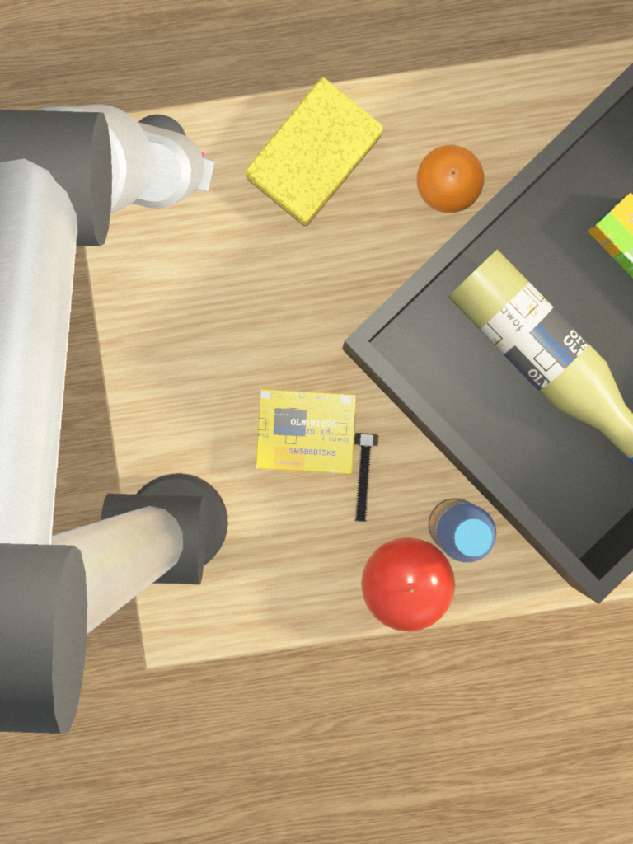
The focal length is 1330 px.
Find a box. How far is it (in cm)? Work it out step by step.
Position in the image: (306, 431)
Endpoints: (258, 428), (354, 434)
Span in pixels = √((354 - 258)² + (434 - 428)²) = 96 px
True span ≈ 8.6 cm
Depth = focal length · true span / span in pixels = 1330 · 8.6 / 96 = 119.1 cm
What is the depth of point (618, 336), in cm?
120.5
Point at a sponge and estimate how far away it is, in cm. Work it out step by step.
Position in the image: (313, 152)
Endpoints: (273, 200), (354, 103)
Span in pixels = √((354 - 273)² + (200 - 103)²) = 126 px
True span ≈ 11.1 cm
Depth = focal length · true span / span in pixels = 1330 · 11.1 / 126 = 117.2 cm
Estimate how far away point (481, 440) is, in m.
1.205
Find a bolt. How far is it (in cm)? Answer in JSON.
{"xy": [364, 471], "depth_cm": 119.5}
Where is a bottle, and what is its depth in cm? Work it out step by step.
Position in the image: (462, 530)
Endpoints: (442, 549), (482, 509)
Span in pixels = √((482 - 442)² + (549 - 509)²) = 57 px
True span ≈ 4.7 cm
Depth = focal length · true span / span in pixels = 1330 · 4.7 / 57 = 109.7 cm
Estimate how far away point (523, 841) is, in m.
1.890
